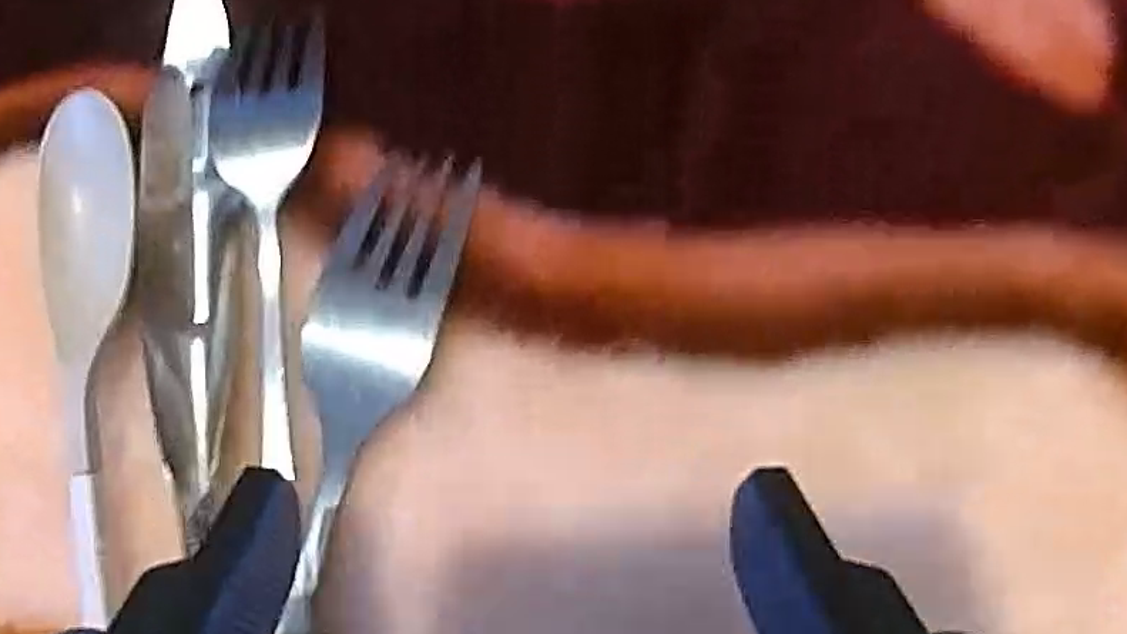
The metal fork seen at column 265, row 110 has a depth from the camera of 17 cm.
